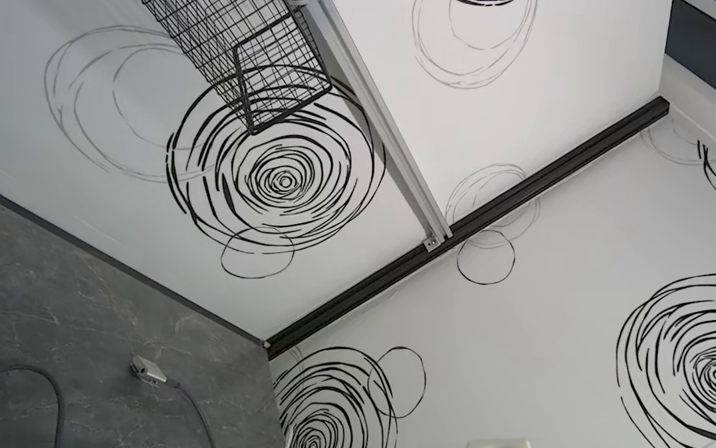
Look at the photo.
[request] Which sits closer to the camera, point (93, 94) or point (599, 314), in this frame?
[reply] point (93, 94)
[request] Could you work out the distance between point (486, 318) and point (599, 314)?
[reply] around 201 millimetres
[request] What's the depth of point (494, 299) in this frame?
[reply] around 817 millimetres
[request] Tell me the distance from the viewpoint to point (472, 106).
[reply] around 720 millimetres
[request] Tell me the distance from the viewpoint to point (486, 318).
[reply] around 804 millimetres
[request] Based on this photo, what's the distance between point (655, 28) and point (472, 106)?
[reply] around 362 millimetres
[request] What's the range from the camera to point (655, 28)?
[reply] around 714 millimetres
